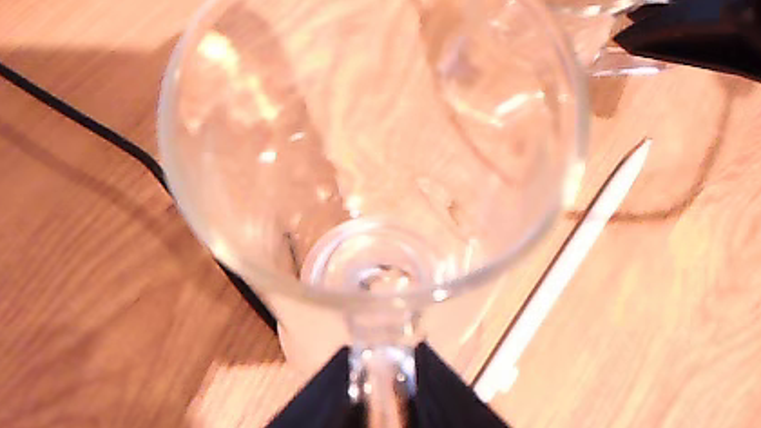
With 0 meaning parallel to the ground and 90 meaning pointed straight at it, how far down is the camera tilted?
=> 73 deg.
